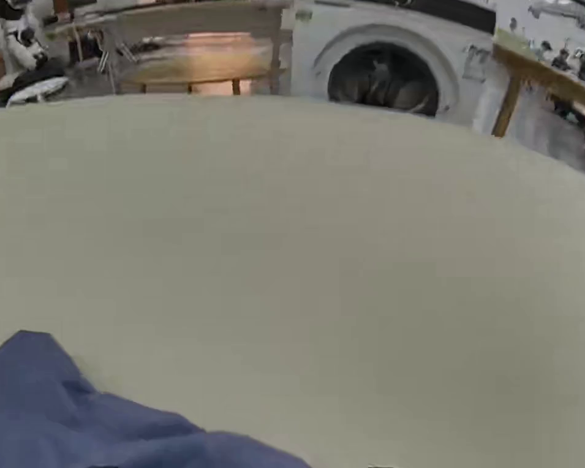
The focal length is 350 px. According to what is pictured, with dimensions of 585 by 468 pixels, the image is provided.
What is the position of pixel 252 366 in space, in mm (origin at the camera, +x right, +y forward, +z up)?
(-23, 190, -76)

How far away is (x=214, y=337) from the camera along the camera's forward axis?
0.203 meters

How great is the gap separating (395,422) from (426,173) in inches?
12.73

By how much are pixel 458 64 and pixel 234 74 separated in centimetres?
80.4

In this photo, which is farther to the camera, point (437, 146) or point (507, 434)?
point (437, 146)

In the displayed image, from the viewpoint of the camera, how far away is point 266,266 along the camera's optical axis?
0.844 ft

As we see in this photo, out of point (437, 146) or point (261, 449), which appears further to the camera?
point (437, 146)

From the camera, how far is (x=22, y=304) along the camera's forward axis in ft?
0.677

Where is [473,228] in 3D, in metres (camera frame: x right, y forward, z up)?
(0.184, 0.331, 0.013)

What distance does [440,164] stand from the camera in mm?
442

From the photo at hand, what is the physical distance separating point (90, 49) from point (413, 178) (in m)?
5.574

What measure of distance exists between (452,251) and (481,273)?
3.3 centimetres

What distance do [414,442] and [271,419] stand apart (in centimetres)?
8.2

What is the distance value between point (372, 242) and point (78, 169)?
347 mm

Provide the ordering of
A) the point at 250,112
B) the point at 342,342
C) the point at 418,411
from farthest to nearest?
the point at 250,112 → the point at 342,342 → the point at 418,411

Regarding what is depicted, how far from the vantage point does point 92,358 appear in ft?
0.593

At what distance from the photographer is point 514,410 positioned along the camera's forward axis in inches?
7.01

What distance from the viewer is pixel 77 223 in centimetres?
28.7

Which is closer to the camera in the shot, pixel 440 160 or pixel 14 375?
pixel 14 375

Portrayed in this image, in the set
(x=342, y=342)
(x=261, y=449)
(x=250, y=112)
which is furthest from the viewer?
(x=250, y=112)

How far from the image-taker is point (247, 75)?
1295 millimetres

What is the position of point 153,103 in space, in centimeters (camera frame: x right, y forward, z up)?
(-24.2, 58.7, 25.0)

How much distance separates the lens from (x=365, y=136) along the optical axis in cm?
48.6
